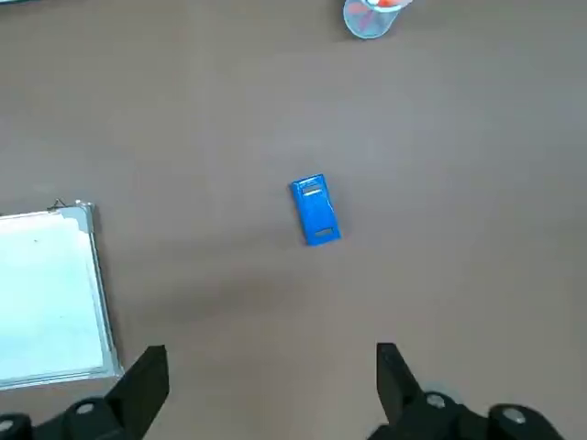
How far forward along the tool axis does the small blue block eraser sit relative to the gripper's fingertips? 41.5 cm.
Relative to the gripper, how far over to the left or right is the small blue block eraser? Right 3.2 cm.
Along the gripper frame's vertical axis, how far is the small blue block eraser from where the gripper points? Up 5.7 cm.
